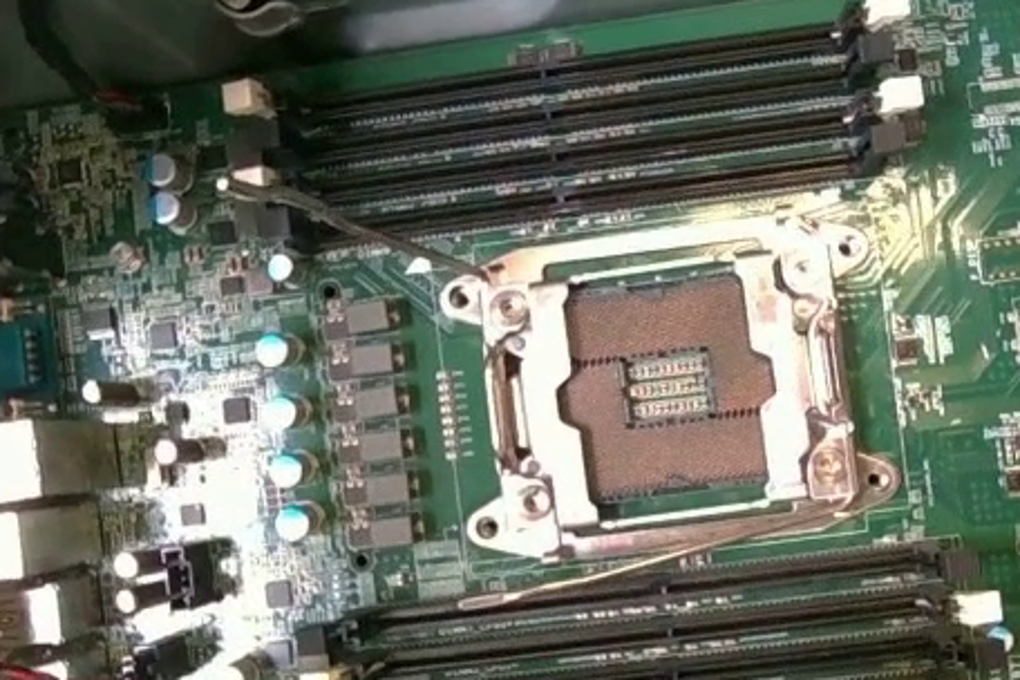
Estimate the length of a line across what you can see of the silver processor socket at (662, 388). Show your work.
Real size: about 8.4 cm
Edges: (488, 409), (841, 367)
Apparent size = sqrt((841 - 488)^2 + (409 - 367)^2) = 355 px
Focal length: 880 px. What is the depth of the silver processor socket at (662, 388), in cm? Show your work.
Distance = focal length * real size / apparent size = 880 * 8.4 / 355 = 20.8 cm
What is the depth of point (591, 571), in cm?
21.2
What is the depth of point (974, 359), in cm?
20.9
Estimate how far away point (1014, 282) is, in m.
0.209
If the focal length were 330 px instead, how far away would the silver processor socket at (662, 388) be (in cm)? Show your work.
Distance = focal length * real size / apparent size = 330 * 8.4 / 355 = 7.8 cm
